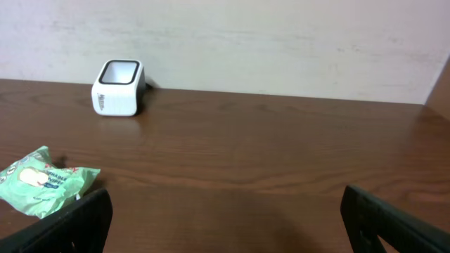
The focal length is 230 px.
> gripper to the teal packet: go left or go right?
(1) left
(2) right
(1)
> Moving forward 0.3 meters along where it's aimed, does the hand stay short of the teal packet?
(1) No
(2) Yes
(1)
